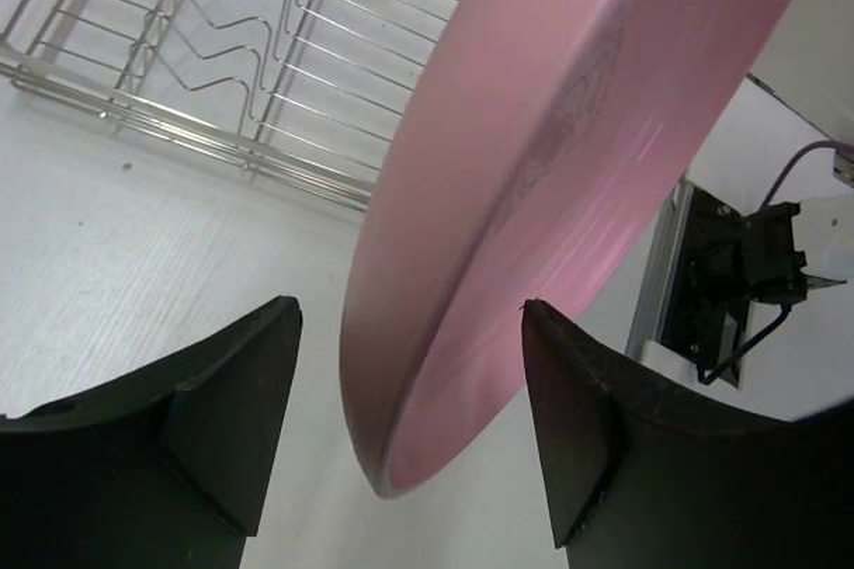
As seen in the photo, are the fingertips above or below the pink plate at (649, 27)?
Below
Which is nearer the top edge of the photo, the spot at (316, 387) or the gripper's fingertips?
The gripper's fingertips
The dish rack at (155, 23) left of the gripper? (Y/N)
Y
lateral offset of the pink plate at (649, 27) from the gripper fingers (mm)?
Right: 72mm
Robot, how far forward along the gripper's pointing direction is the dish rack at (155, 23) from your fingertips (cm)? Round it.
36cm
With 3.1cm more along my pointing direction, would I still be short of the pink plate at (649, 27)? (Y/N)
Y
